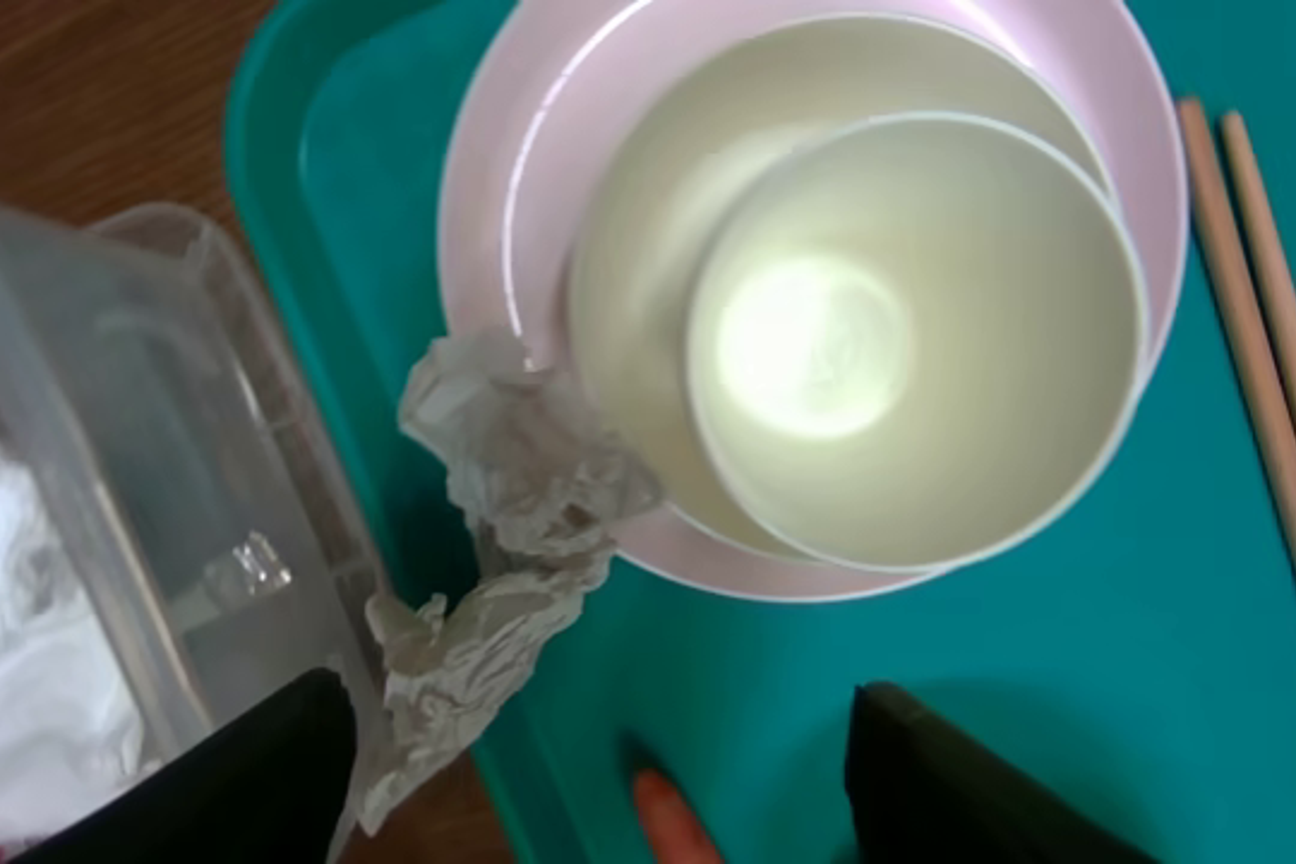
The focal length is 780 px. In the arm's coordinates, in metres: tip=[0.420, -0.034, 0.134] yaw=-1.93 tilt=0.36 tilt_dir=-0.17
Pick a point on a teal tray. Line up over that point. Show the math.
Teal tray: at (1110, 649)
Where the gripper would land: (625, 539)
Offset right in the image ≈ 0.140 m
Offset up in the image ≈ -0.039 m
Image right, in the arm's axes = (cos(yaw), sin(yaw)) = (cos(-1.93), sin(-1.93)) = (-0.352, -0.936)
Image up, in the arm's axes = (-sin(yaw), cos(yaw)) = (0.936, -0.352)
Move = offset right * image right + offset up * image up = 0.140 * (-0.352, -0.936) + (-0.039) * (0.936, -0.352) = (-0.086, -0.117) m
Target = tip + move = (0.420, -0.034) + (-0.086, -0.117) = (0.334, -0.151) m
Length of the move = sqrt((-0.086)^2 + (-0.117)^2) = 0.145 m
Lined up before the move (within 0.02 m)? 0.145 >= 0.02, so no
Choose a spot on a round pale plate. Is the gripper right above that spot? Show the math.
Round pale plate: at (586, 58)
Where the gripper would land: (625, 539)
Offset right in the image ≈ -0.013 m
Offset up in the image ≈ 0.119 m
Image right, in the arm's axes = (cos(yaw), sin(yaw)) = (cos(-1.93), sin(-1.93)) = (-0.352, -0.936)
Image up, in the arm's axes = (-sin(yaw), cos(yaw)) = (0.936, -0.352)
Move = offset right * image right + offset up * image up = -0.013 * (-0.352, -0.936) + 0.119 * (0.936, -0.352) = (0.116, -0.030) m
Target = tip + move = (0.420, -0.034) + (0.116, -0.030) = (0.536, -0.064) m
Length of the move = sqrt(0.116^2 + (-0.030)^2) = 0.120 m
Lined up (within 0.02 m)? 0.120 >= 0.02, so no
